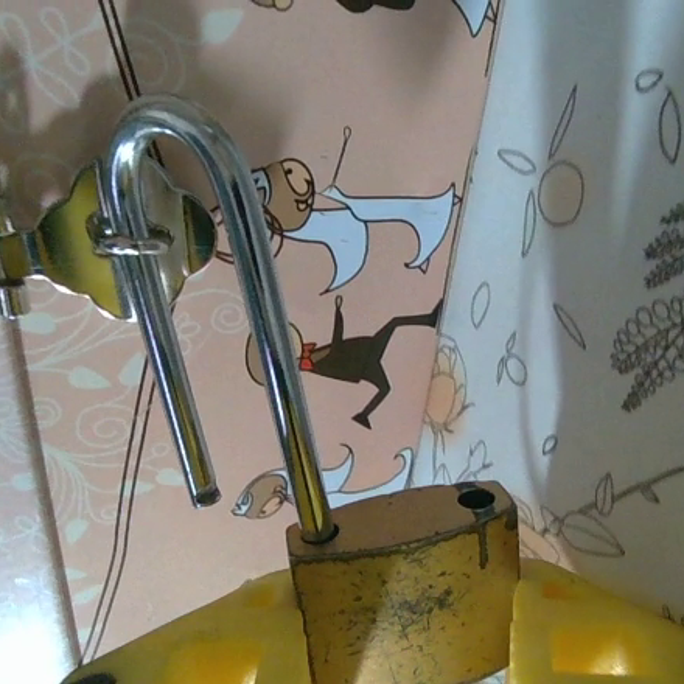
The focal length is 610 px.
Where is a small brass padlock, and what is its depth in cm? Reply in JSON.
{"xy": [406, 594], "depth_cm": 8.0}
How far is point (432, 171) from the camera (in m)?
0.110
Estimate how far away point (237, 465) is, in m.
0.126
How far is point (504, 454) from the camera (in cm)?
10.6
